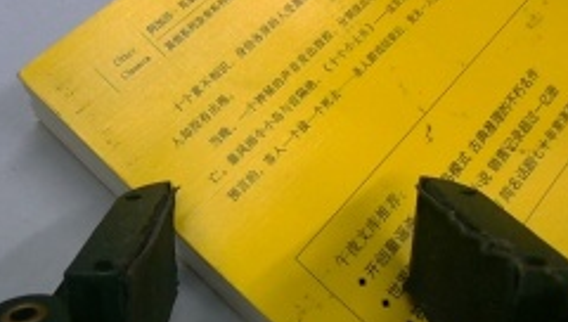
* **the surface at <493, 316> depth (from camera) (millimetres):** 72
* **the surface at <79, 8> distance from lens (millimetres):** 152
* **straight-line distance the surface at <493, 316> to the surface at <79, 8> (millimetres):** 138
